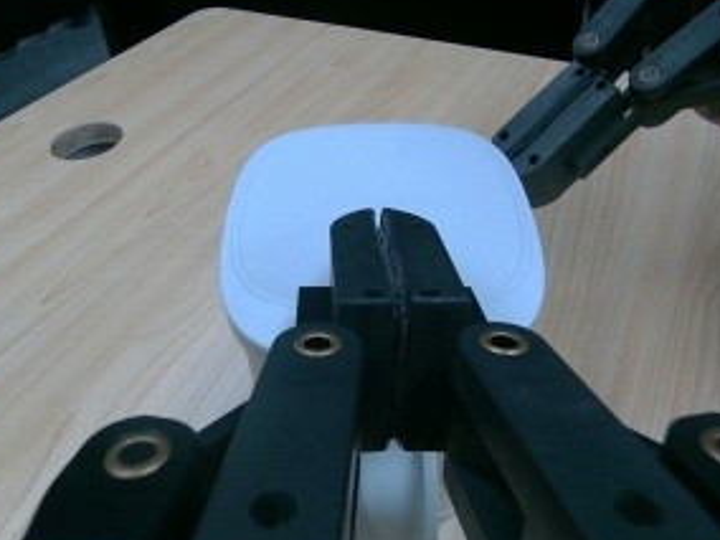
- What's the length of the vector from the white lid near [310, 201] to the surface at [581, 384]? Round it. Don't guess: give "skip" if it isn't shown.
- 8 centimetres
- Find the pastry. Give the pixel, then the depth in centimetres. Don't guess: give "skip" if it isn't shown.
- skip
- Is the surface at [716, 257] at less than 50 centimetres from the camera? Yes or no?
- yes
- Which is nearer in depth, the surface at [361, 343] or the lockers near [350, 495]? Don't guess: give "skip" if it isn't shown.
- skip
